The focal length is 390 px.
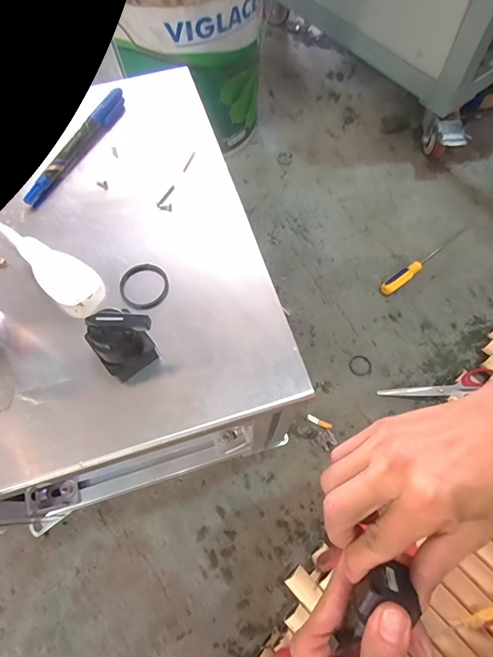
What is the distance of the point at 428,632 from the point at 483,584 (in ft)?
0.287

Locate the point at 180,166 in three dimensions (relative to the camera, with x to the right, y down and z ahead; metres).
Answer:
(-0.055, -0.135, 0.321)

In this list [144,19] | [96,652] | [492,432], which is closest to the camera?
[492,432]

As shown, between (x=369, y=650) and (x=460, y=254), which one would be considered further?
(x=460, y=254)

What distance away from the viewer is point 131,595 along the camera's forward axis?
0.506 metres

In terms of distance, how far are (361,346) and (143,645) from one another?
1.681 ft

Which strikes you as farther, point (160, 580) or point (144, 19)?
point (144, 19)

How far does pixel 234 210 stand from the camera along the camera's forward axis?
31.4cm

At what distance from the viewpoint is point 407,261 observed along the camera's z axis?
0.703m

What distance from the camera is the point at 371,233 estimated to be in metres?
0.730

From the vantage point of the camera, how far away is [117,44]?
0.634m

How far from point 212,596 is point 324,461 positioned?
22.9 cm

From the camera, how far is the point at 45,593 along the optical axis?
509mm

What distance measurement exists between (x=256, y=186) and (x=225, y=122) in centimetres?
13.4

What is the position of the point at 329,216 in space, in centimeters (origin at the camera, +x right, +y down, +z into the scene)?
(16.1, -21.9, 75.0)

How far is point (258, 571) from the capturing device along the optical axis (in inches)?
20.10

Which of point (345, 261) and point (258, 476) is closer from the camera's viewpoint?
point (258, 476)

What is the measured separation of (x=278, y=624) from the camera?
48.2 cm

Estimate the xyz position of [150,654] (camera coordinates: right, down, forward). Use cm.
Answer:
(-11.9, 40.4, 47.7)

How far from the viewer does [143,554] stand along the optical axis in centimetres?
52.3

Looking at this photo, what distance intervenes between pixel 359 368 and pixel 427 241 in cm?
29.6

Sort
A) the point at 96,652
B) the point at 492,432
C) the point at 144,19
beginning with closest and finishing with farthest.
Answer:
the point at 492,432 → the point at 96,652 → the point at 144,19

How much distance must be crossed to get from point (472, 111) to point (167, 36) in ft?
2.256
